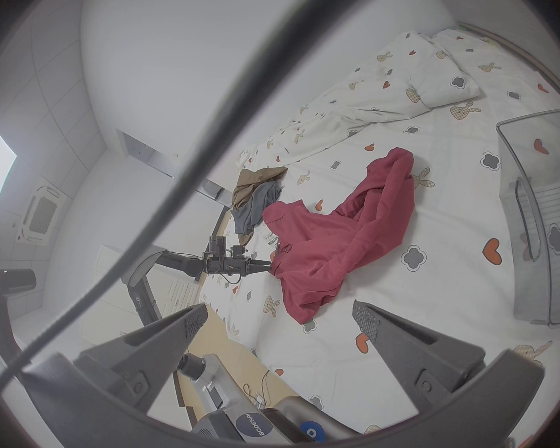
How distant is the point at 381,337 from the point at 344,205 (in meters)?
0.368

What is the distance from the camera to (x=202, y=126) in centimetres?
142.0

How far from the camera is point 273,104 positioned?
105.7 cm

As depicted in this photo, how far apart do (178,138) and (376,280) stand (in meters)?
2.289

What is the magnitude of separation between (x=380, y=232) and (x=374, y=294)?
12.7 cm

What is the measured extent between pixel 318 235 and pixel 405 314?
278 mm

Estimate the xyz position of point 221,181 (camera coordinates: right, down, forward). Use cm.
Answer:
(-90.9, -65.2, 242.6)

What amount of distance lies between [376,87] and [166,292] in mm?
3278

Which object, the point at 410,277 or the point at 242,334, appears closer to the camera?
the point at 410,277

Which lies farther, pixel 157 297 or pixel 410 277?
pixel 157 297

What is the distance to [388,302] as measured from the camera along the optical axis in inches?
9.84

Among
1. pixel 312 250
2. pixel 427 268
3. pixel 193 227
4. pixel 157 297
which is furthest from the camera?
pixel 193 227

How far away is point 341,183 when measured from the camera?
1.626 feet

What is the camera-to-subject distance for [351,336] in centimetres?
27.0

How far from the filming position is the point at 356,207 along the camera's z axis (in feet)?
1.249

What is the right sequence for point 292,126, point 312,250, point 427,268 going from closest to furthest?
point 427,268
point 312,250
point 292,126

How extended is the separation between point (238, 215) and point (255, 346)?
0.606 m

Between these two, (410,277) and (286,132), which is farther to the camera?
(286,132)

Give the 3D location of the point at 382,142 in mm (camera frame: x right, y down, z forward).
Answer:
(310, -248, 419)

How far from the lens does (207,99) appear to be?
44.18 inches

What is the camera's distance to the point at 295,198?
0.685m

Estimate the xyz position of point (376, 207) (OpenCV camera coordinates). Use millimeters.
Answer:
(204, -36, 318)

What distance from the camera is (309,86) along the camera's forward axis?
85.7 cm
